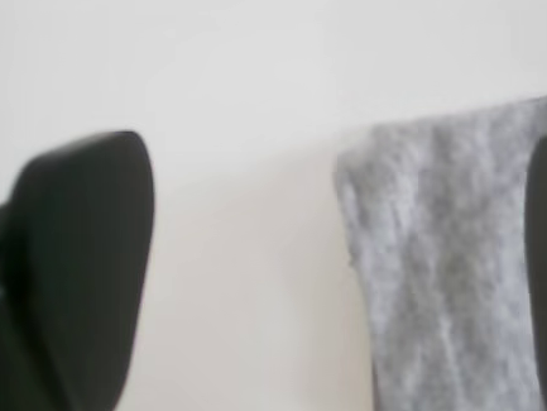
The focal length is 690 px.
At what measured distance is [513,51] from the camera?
170 mm

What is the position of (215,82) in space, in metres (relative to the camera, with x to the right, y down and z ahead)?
(-0.017, -0.037, 0.213)

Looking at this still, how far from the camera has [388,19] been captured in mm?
186

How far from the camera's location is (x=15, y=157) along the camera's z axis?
0.830 feet

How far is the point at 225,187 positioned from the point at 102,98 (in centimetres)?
5.5

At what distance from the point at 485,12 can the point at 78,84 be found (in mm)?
136

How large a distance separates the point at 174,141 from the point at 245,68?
0.03m

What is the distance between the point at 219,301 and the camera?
0.21 metres

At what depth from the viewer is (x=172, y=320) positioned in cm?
22.3

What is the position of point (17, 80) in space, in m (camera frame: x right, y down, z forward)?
(-0.088, -0.043, 0.252)

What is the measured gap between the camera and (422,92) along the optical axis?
18.2cm

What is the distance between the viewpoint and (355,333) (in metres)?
0.19

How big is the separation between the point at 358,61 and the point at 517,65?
4.4 centimetres

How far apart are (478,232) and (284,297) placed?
6.1 centimetres

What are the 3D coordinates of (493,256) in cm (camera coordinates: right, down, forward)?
(5.8, 1.3, 17.4)

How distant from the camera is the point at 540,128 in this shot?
16.7cm

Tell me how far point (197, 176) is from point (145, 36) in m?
0.05

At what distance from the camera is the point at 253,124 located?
8.14 inches
